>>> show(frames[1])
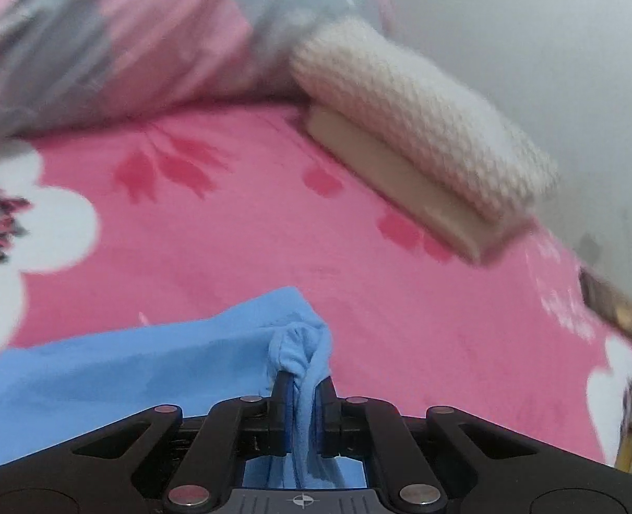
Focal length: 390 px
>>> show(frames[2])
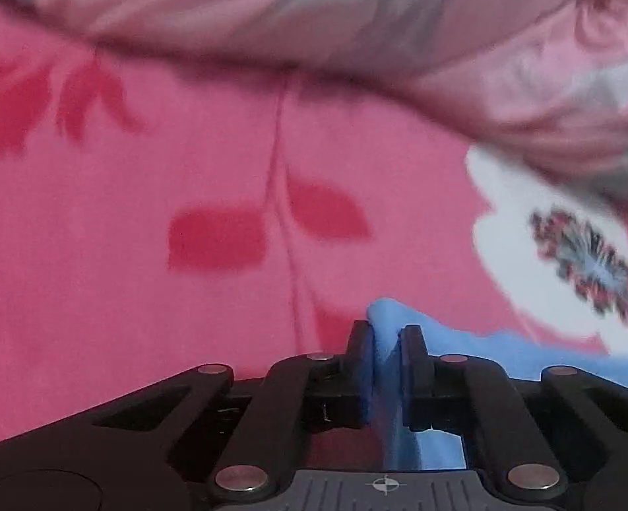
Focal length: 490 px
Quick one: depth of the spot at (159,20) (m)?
The camera is 0.266 m from the spot at (159,20).

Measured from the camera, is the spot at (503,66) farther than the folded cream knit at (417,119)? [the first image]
Yes.

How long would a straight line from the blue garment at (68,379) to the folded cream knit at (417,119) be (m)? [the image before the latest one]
It comes to 0.333 m.

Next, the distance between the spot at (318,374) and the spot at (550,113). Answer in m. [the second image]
~0.344 m

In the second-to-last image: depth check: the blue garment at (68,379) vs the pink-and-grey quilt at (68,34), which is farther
I'd go with the pink-and-grey quilt.

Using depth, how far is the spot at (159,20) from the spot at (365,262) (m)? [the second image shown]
Roughly 0.189 m.

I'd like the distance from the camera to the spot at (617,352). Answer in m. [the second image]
0.261 m from the camera.

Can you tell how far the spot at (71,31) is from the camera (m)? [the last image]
It's roughly 0.264 m from the lens.

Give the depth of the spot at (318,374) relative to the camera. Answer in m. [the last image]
The depth is 0.101 m.

